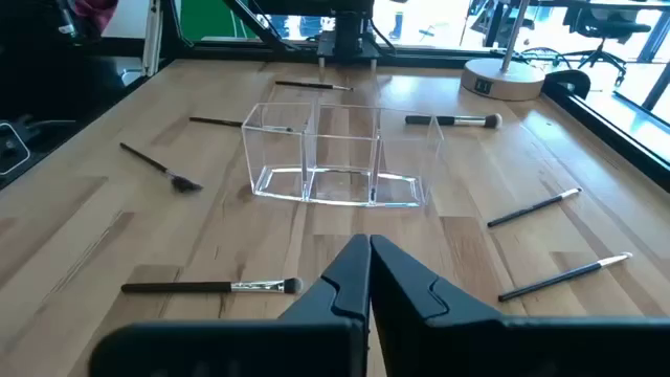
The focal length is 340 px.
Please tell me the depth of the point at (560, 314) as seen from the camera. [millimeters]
It's 254 millimeters away.
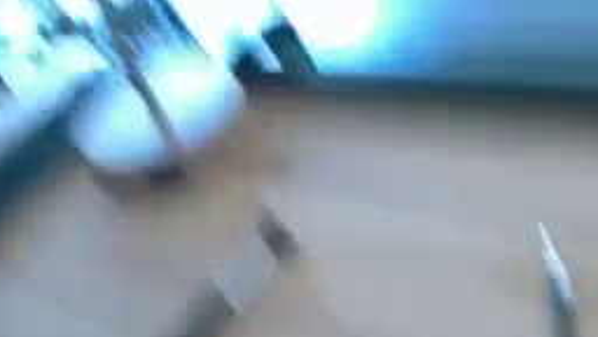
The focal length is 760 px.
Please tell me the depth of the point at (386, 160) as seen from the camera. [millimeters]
It's 528 millimeters away.
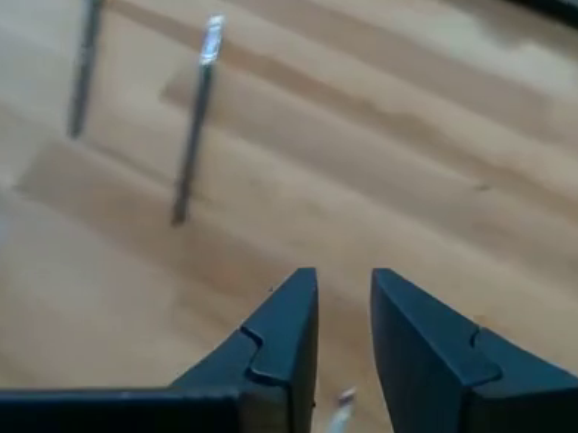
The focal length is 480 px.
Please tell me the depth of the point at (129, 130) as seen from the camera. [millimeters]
It's 297 millimeters away.
